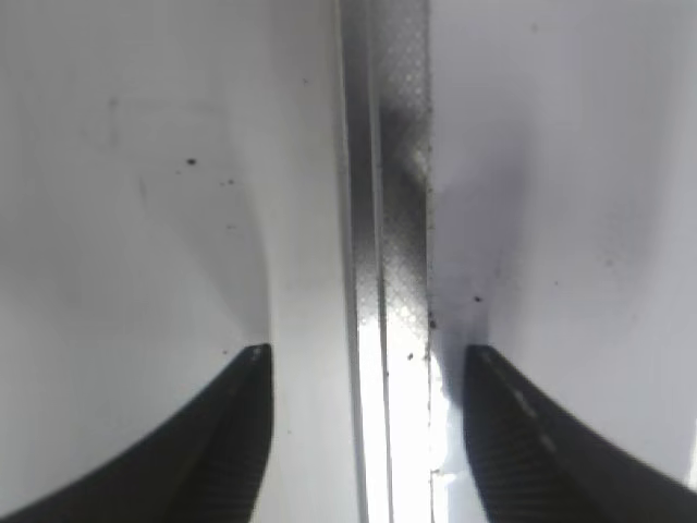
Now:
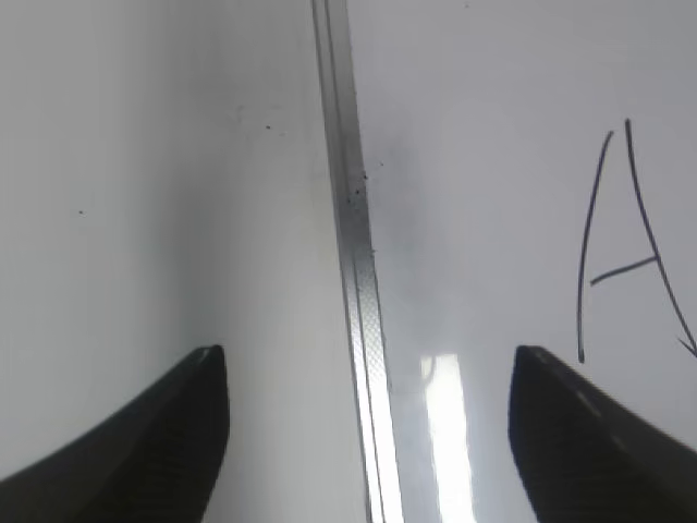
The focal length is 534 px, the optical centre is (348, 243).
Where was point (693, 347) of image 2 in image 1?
out of view
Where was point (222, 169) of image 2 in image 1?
[95, 258]
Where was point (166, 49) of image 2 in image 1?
out of view
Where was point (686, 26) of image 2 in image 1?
out of view
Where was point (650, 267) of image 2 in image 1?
out of view
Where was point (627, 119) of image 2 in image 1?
out of view
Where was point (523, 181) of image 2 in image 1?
out of view
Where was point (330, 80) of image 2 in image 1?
[365, 57]
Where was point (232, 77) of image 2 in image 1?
[100, 28]
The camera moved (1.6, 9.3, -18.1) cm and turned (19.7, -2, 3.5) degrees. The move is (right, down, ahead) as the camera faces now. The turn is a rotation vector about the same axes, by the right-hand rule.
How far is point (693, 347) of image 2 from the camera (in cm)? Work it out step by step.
Match in image 1: out of view, so can't triangulate
Estimated depth: about 29.5 cm
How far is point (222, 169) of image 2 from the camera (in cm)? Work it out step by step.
Match in image 1: (95, 258)
Lens distortion: small
Corrected for the turn = (95, 258) rotated by (-19.7, 2, -3.5) degrees = (106, 466)
Parallax in y = 466 - 169 = 297 px
Pixels from centre = 466 - 243 = 223 px
Depth = (focal length * move down - pixels from centre * move ahead) / parallax = (534 * 9.3 - 223 * (-18.1)) / 297 = (4966.2 - (-4036.3)) / 297 = 9002.5 / 297 = 30.3 cm
